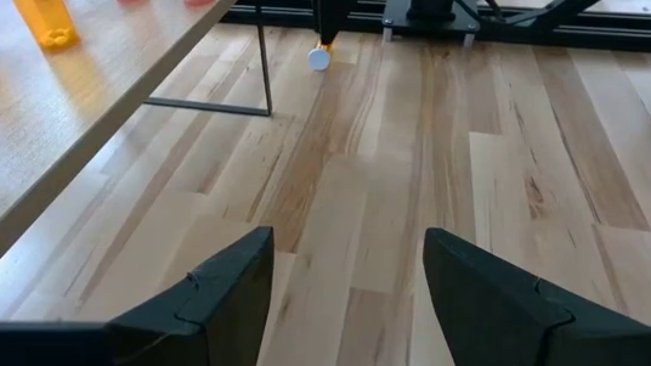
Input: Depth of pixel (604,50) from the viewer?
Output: 0.500 m
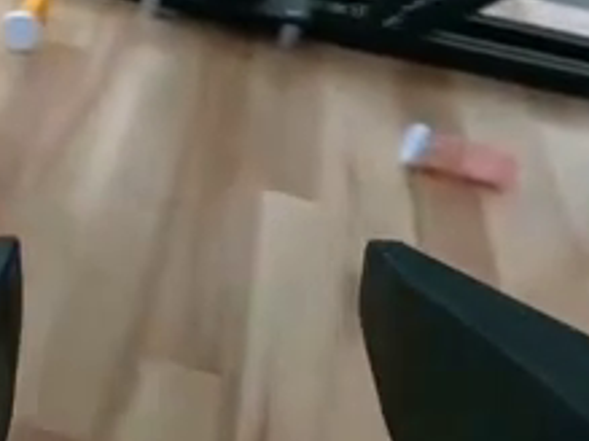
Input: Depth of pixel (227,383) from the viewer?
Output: 0.391 m
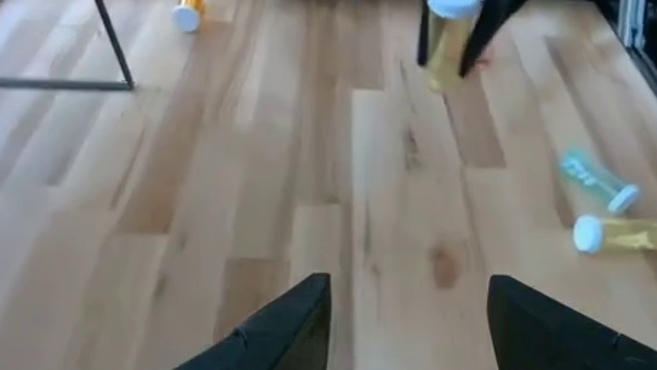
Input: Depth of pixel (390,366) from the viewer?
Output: 0.274 m
